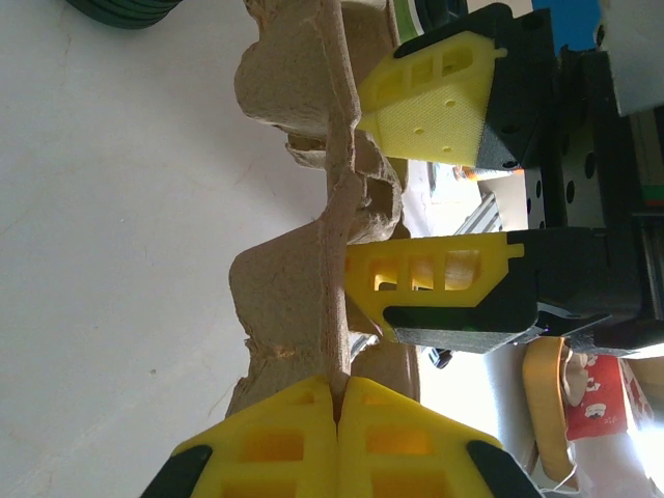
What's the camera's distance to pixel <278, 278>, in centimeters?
10.5 centimeters
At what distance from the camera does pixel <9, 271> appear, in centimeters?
23.6 centimeters
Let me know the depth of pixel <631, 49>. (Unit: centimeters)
10.0 centimeters
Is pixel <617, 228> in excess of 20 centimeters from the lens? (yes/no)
No
